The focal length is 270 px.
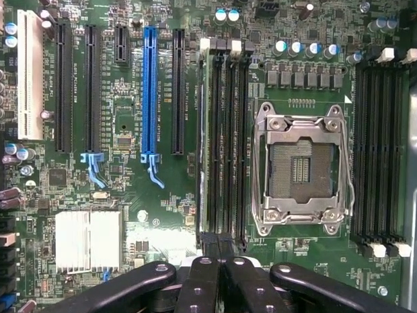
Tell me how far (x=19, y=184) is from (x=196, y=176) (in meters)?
0.130

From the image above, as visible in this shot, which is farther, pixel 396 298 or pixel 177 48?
pixel 396 298

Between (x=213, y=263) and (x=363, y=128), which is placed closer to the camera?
(x=213, y=263)

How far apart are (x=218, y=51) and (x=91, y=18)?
0.317ft

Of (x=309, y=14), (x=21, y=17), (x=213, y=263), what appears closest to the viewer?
(x=213, y=263)

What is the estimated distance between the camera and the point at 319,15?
20.8cm

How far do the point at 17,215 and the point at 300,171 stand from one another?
215 millimetres

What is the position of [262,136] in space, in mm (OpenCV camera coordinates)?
(41, -15, 203)

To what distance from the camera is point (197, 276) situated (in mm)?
95

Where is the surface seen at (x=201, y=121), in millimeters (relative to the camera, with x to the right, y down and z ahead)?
(-5, -24, 185)

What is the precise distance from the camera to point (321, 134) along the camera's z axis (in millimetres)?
203

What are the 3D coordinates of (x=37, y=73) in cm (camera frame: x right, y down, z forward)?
(-12.0, -5.8, 18.2)

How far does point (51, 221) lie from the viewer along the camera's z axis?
0.193 m

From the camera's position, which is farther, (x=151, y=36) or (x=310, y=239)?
(x=310, y=239)

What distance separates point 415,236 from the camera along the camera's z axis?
0.211 metres

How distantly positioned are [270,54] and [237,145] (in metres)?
0.075

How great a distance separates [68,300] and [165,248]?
127 millimetres

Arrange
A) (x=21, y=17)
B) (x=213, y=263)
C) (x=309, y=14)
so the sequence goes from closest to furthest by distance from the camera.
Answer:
(x=213, y=263)
(x=21, y=17)
(x=309, y=14)

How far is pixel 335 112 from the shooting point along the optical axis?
0.212 meters

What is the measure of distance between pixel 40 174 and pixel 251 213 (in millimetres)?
160

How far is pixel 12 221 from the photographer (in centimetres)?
18.7

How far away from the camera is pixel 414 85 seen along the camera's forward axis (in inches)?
8.43

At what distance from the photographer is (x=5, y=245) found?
182 millimetres
